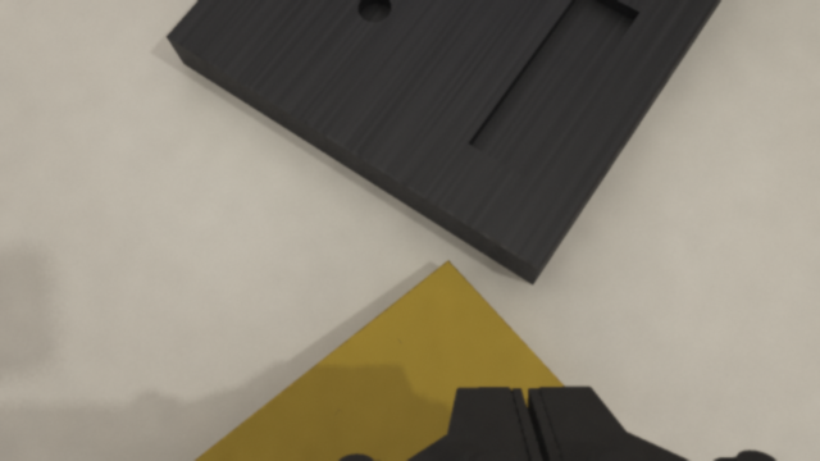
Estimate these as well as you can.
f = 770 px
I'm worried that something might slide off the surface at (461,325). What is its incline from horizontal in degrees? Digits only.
9

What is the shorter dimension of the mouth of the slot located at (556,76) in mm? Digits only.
14

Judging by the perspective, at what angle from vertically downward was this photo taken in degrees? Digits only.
19

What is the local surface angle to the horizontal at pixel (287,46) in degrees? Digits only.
0

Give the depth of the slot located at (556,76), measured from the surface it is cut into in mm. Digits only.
4

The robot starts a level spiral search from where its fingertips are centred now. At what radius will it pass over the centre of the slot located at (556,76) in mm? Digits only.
78

